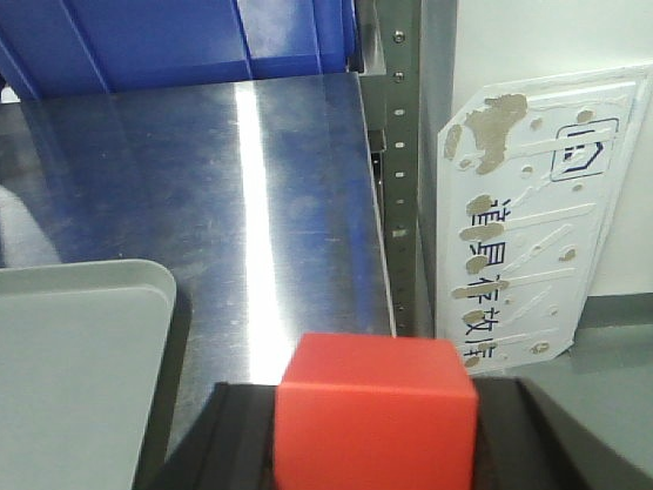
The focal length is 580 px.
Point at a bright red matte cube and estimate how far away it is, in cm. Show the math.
Location: (376, 428)
Endpoints: (274, 448), (473, 448)
Span in pixels = 473 - 274 = 199 px
True span ~ 3.3 cm
Depth = focal length * true span / span in pixels = 580 * 3.3 / 199 = 9.6 cm
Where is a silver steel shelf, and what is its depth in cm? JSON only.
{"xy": [399, 140], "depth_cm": 75.0}
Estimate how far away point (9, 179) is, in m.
0.471
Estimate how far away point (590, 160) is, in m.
0.921
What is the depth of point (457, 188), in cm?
91.0
